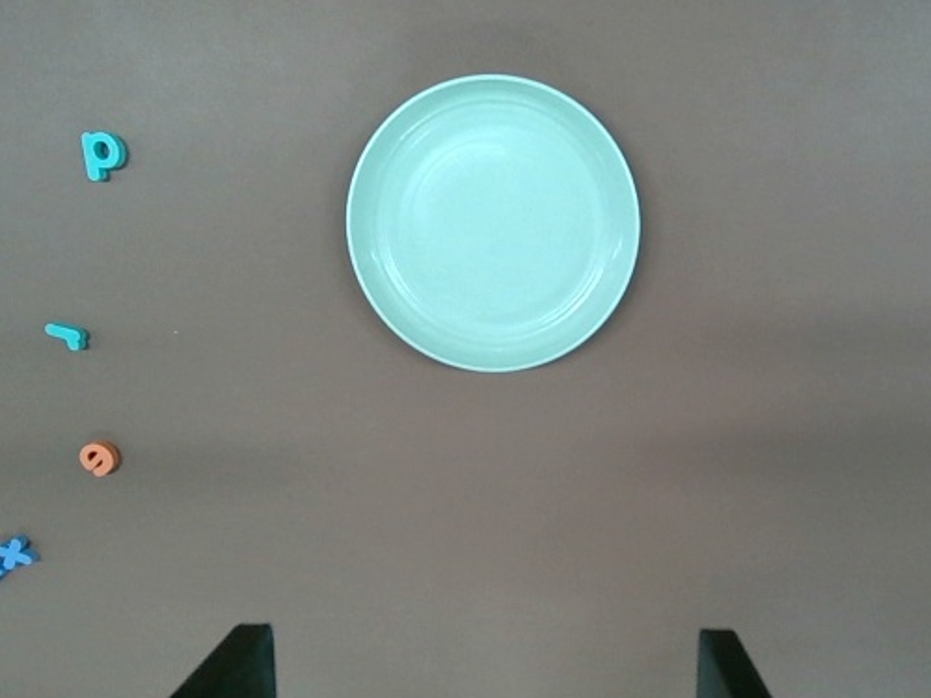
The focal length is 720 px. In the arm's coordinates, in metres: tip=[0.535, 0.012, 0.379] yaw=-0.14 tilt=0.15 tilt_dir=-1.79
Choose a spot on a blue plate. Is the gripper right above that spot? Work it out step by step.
Blue plate: pixel (492, 207)
Going straight down, the gripper lands at: (525, 330)
Offset right in the image: about -0.022 m
Offset up in the image: about 0.088 m
Image right, in the arm's axes = (cos(yaw), sin(yaw)) = (cos(-0.14), sin(-0.14)) = (0.990, -0.140)
Image up, in the arm's axes = (-sin(yaw), cos(yaw)) = (0.140, 0.990)
Move = offset right * image right + offset up * image up = -0.022 * (0.990, -0.140) + 0.088 * (0.140, 0.990) = (-0.009, 0.090) m
Goal = tip + move = (0.535, 0.012) + (-0.009, 0.090) = (0.526, 0.102) m
Distance to move = sqrt((-0.009)^2 + 0.090^2) = 0.090 m
Lined up (within 0.02 m)? 0.090 >= 0.02, so no
